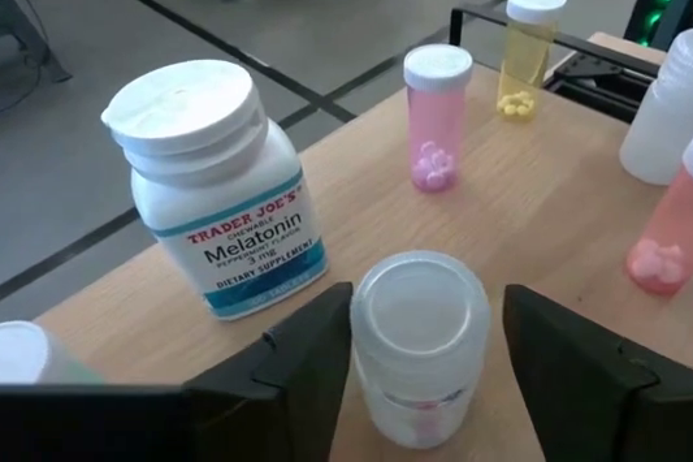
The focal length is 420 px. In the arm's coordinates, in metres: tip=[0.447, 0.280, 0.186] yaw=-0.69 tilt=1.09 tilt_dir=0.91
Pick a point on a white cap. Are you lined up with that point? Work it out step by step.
White cap: at (419, 326)
Spot straight below the gripper: (436, 304)
Gap right in the image ≈ -0.005 m
Gap up in the image ≈ -0.010 m
Image right, in the arm's axes = (cos(yaw), sin(yaw)) = (cos(-0.69), sin(-0.69)) = (0.771, -0.637)
Image up, in the arm's axes = (-sin(yaw), cos(yaw)) = (0.637, 0.771)
Move = gap right · image right + gap up · image up = -0.005 · (0.771, -0.637) + (-0.010) · (0.637, 0.771) = (-0.010, -0.005) m
Goal = tip + move = (0.447, 0.280) + (-0.010, -0.005) = (0.437, 0.275) m
Length of the move = √((-0.010)² + (-0.005)²) = 0.011 m
Lined up (within 0.02 m)? 0.011 < 0.02, so yes
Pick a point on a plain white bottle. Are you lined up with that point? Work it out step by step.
Plain white bottle: at (689, 86)
Spot straight below the gripper: (436, 304)
Gap right in the image ≈ 0.103 m
Gap up in the image ≈ 0.092 m
Image right, in the arm's axes = (cos(yaw), sin(yaw)) = (cos(-0.69), sin(-0.69)) = (0.771, -0.637)
Image up, in the arm's axes = (-sin(yaw), cos(yaw)) = (0.637, 0.771)
Move = gap right · image right + gap up · image up = 0.103 · (0.771, -0.637) + 0.092 · (0.637, 0.771) = (0.138, 0.005) m
Goal = tip + move = (0.447, 0.280) + (0.138, 0.005) = (0.585, 0.285) m
Length of the move = √(0.138² + 0.005²) = 0.138 m
Lined up (within 0.02 m)? 0.138 ≥ 0.02, so no
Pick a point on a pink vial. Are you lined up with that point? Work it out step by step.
Pink vial: at (437, 117)
Spot straight below the gripper: (436, 304)
Gap right in the image ≈ 0.005 m
Gap up in the image ≈ 0.094 m
Image right, in the arm's axes = (cos(yaw), sin(yaw)) = (cos(-0.69), sin(-0.69)) = (0.771, -0.637)
Image up, in the arm's axes = (-sin(yaw), cos(yaw)) = (0.637, 0.771)
Move = gap right · image right + gap up · image up = 0.005 · (0.771, -0.637) + 0.094 · (0.637, 0.771) = (0.064, 0.069) m
Goal = tip + move = (0.447, 0.280) + (0.064, 0.069) = (0.511, 0.349) m
Length of the move = √(0.064² + 0.069²) = 0.094 m
Lined up (within 0.02 m)? 0.094 ≥ 0.02, so no
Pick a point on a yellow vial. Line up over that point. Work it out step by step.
Yellow vial: at (531, 51)
Spot straight below the gripper: (436, 304)
Gap right in the image ≈ 0.055 m
Gap up in the image ≈ 0.148 m
Image right, in the arm's axes = (cos(yaw), sin(yaw)) = (cos(-0.69), sin(-0.69)) = (0.771, -0.637)
Image up, in the arm's axes = (-sin(yaw), cos(yaw)) = (0.637, 0.771)
Move = gap right · image right + gap up · image up = 0.055 · (0.771, -0.637) + 0.148 · (0.637, 0.771) = (0.137, 0.079) m
Goal = tip + move = (0.447, 0.280) + (0.137, 0.079) = (0.584, 0.359) m
Length of the move = √(0.137² + 0.079²) = 0.158 m
Already lined up (within 0.02 m)? 0.158 ≥ 0.02, so no
